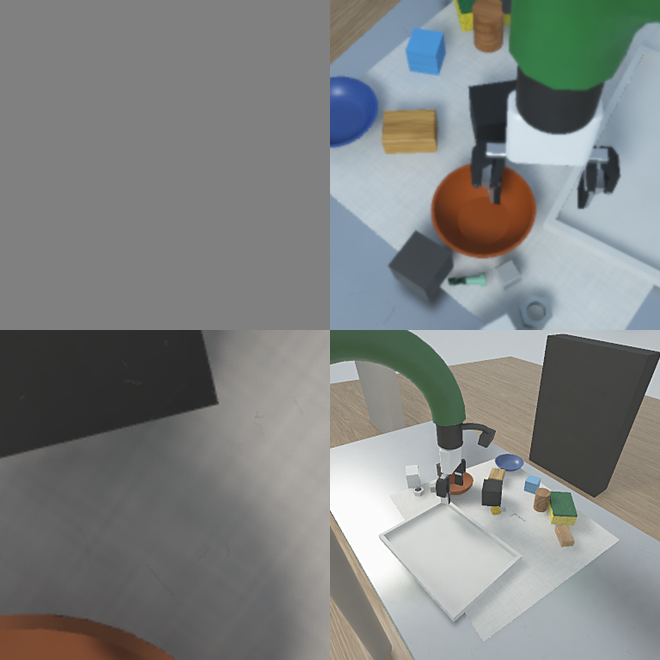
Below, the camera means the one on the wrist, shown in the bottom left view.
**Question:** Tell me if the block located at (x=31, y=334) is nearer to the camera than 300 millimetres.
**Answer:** Yes

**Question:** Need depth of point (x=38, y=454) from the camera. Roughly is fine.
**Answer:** About 18 centimetres

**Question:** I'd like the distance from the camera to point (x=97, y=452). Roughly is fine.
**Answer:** About 18 centimetres

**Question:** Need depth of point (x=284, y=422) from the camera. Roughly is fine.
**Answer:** About 18 centimetres

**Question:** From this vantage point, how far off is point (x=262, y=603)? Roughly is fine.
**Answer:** About 19 centimetres

